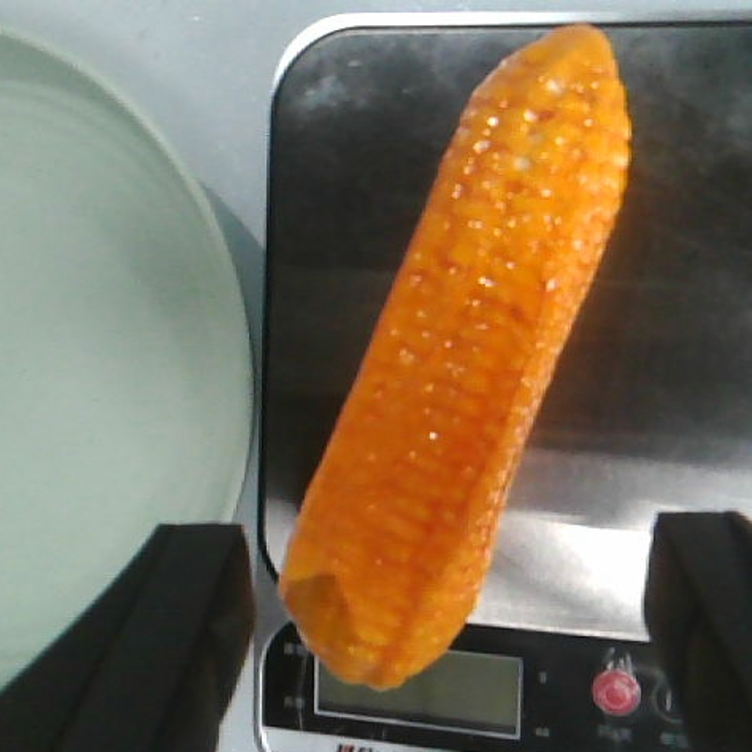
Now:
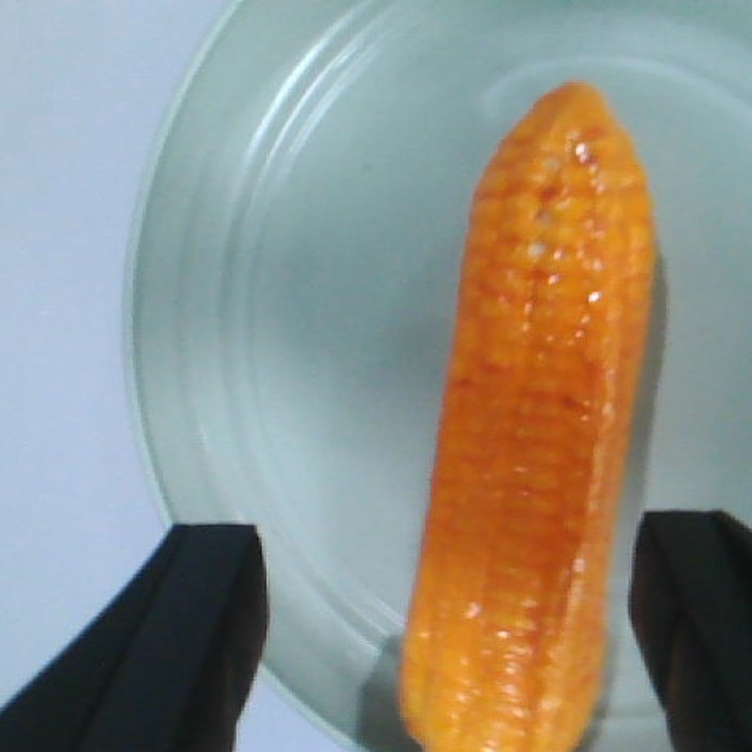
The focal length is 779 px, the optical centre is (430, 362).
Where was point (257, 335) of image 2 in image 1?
out of view
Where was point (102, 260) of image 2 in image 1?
out of view
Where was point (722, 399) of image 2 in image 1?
[85, 402]
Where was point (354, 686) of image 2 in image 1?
out of view
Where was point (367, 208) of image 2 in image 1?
out of view
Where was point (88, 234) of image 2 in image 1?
out of view
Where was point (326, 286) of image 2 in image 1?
out of view
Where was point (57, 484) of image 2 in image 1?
out of view
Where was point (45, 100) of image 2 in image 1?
out of view
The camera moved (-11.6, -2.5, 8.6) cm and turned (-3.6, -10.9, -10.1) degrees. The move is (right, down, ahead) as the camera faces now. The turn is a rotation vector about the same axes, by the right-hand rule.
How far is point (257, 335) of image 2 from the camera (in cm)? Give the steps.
Match in image 1: out of view, so can't triangulate
Depth by eye ≈ 19.8 cm
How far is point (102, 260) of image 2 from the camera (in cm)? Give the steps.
Match in image 1: out of view, so can't triangulate
Depth by eye ≈ 22.5 cm
